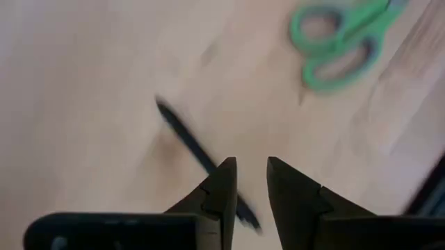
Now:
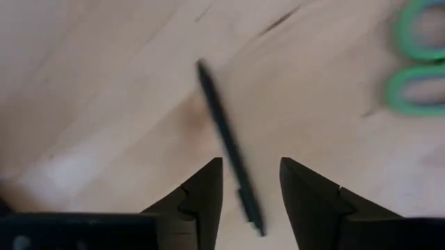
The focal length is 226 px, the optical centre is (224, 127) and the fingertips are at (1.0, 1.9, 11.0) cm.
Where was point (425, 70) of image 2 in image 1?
[325, 56]
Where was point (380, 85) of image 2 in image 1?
[300, 76]
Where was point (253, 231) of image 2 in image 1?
[252, 231]
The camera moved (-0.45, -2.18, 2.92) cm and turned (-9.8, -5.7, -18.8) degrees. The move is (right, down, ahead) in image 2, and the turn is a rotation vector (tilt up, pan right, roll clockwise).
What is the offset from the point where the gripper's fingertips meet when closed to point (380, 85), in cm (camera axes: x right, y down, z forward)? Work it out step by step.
In image 1: (300, 76)
Lens distortion: small
With the camera's turn undone = (300, 76) rotated by (9.8, 5.7, 18.8) degrees = (350, 65)
Parallax in x = 350 - 380 = -30 px
Pixels from centre = 350 - 224 = 126 px
Depth = (focal length · move right - pixels from centre · move ahead) / parallax = (226 · (-0.45) - 126 · 2.92) / (-30) = (-101.7 - 367.92) / (-30) = -469.62 / (-30) = 15.7 cm
Right of the camera ≈ 11.0 cm
Down from the camera ≈ -2.9 cm
From the fingertips = (right, down, depth) - fingertips = (11.0, -2.9, 15.7) - (1.0, 1.9, 11.0) = (10.0, -4.8, 4.7) cm
Between the fingers? no
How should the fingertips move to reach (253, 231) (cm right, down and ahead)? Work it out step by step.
In image 1: (252, 231)
Lens distortion: small
With the camera's turn undone = (252, 231) rotated by (9.8, 5.7, 18.8) degrees = (245, 195)
Parallax in y = 195 - 231 = -36 px
Pixels from centre = 195 - 127 = 68 px
Depth = (focal length · move down - pixels from centre · move ahead) / parallax = (226 · (-2.18) - 68 · 2.92) / (-36) = (-492.68 - 198.56) / (-36) = -691.24 / (-36) = 19.2 cm
Right of the camera = (x - centre x) · depth / focal length = (253 - 224) · 19.2 / 226 = 2.5 cm
Down from the camera = (y - centre y) · depth / focal length = (231 - 127) · 19.2 / 226 = 8.8 cm
From the fingertips = (right, down, depth) - fingertips = (2.5, 8.8, 19.2) - (1.0, 1.9, 11.0) = (1.5, 6.9, 8.2) cm
Between the fingers? no
